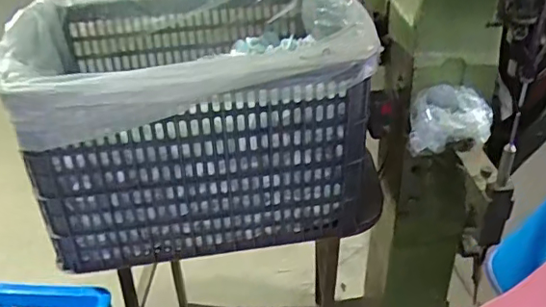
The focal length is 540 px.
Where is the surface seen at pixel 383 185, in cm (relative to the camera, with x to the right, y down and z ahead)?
(26.5, 7.6, 129.1)

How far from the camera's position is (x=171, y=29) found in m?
1.338

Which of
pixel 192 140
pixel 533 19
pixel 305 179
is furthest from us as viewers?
pixel 305 179

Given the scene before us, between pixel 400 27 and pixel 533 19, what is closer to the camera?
pixel 533 19

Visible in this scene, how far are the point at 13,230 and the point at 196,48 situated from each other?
109.8 cm

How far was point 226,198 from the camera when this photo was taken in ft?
3.406

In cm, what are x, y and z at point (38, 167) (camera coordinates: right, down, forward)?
(-39.3, 2.4, 90.0)

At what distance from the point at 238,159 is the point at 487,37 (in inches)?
19.76

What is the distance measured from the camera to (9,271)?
208.7 cm

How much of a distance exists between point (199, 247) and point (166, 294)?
2.819ft

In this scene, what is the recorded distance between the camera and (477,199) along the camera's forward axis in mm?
887

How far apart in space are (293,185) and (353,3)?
367 mm

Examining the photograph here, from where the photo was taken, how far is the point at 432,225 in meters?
1.230

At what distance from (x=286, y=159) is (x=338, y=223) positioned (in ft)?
0.734

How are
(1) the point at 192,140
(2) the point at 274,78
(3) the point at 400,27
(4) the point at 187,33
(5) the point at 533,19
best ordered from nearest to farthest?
(5) the point at 533,19, (2) the point at 274,78, (1) the point at 192,140, (3) the point at 400,27, (4) the point at 187,33

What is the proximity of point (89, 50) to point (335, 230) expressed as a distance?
0.724 meters

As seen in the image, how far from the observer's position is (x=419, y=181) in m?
1.122

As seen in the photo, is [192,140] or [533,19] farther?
[192,140]

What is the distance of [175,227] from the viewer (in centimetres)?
105.4

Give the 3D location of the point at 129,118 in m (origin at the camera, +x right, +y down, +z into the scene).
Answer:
(-0.229, -0.055, 0.859)

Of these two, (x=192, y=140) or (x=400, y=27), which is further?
(x=400, y=27)

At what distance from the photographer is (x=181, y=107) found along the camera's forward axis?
2.832 ft

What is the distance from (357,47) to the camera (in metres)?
0.891
